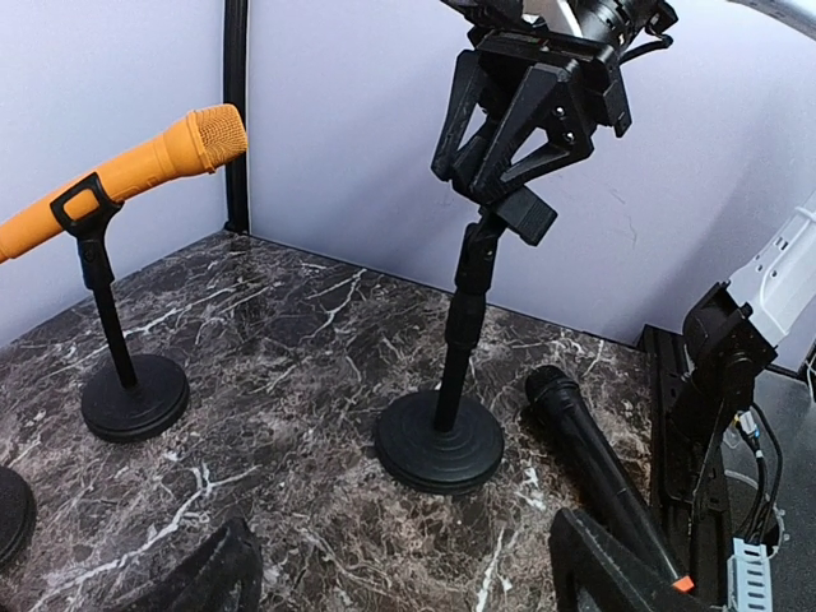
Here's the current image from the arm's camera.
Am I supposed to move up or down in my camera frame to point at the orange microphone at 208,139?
Up

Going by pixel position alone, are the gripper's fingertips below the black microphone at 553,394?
Yes

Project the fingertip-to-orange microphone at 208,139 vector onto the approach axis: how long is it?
22.1 cm

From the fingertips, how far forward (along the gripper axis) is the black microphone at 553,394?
24.0 cm

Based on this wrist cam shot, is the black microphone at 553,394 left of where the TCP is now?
No

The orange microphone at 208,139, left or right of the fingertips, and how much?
Left: 13.1 cm

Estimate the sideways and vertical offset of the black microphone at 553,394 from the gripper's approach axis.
Right: 13.4 cm; down: 13.0 cm

